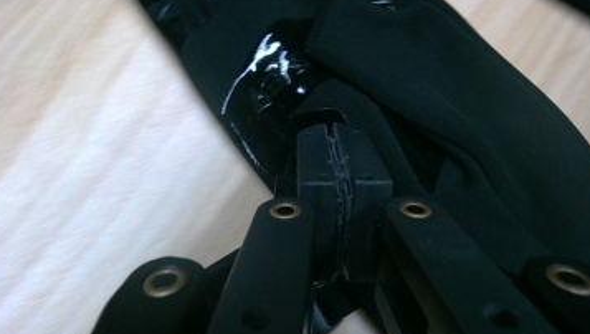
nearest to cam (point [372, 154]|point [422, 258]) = Point [422, 258]
